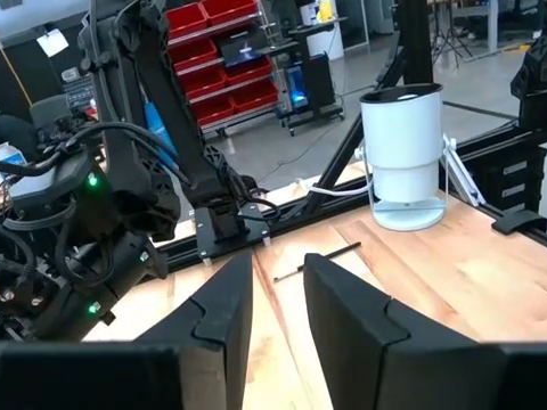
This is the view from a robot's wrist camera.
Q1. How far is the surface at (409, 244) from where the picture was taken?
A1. 53.3 centimetres

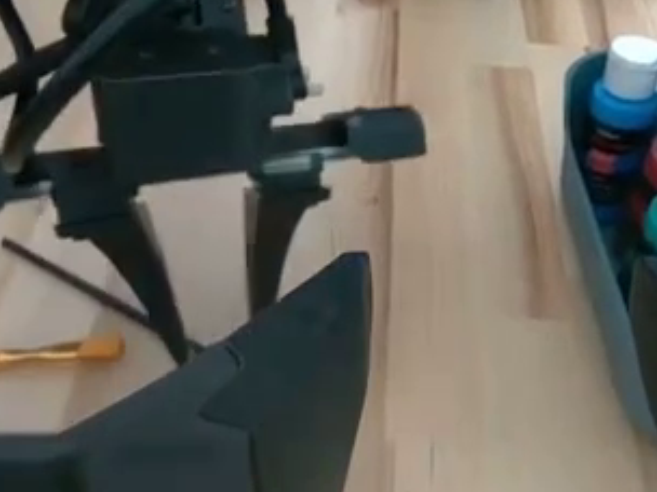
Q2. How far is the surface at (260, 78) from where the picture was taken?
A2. 21.8 centimetres

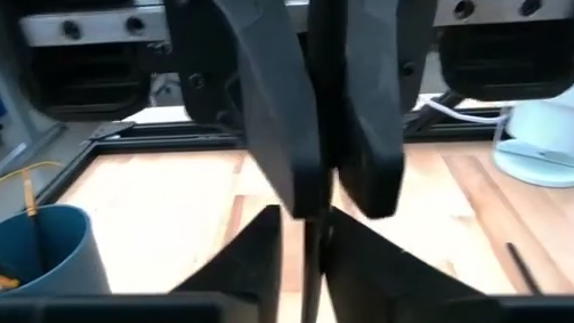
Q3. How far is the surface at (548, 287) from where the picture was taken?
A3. 33.2 centimetres

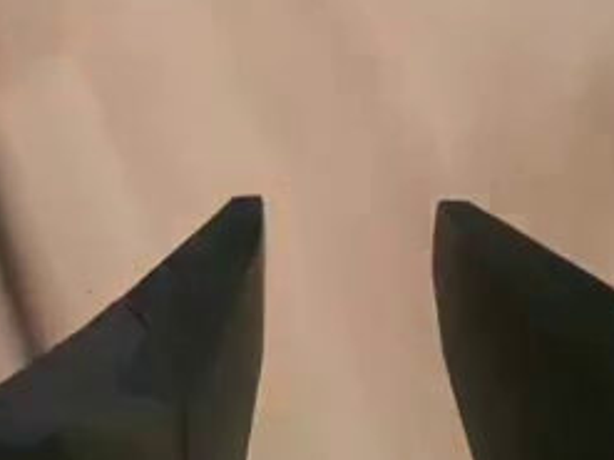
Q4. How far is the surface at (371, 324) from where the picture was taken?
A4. 24.6 centimetres

